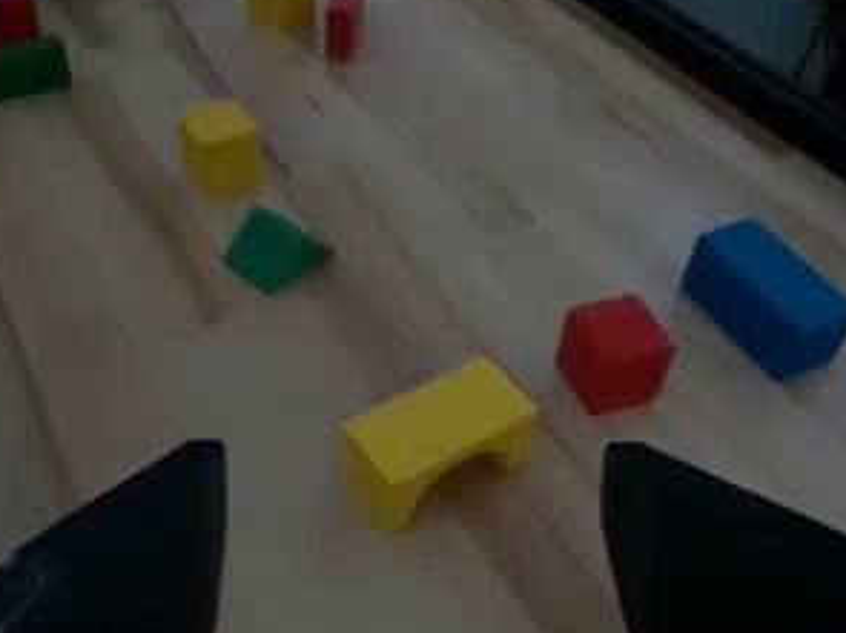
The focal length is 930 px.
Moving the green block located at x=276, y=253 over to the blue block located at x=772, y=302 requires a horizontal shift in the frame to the right.
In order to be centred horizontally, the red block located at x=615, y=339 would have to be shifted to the left.
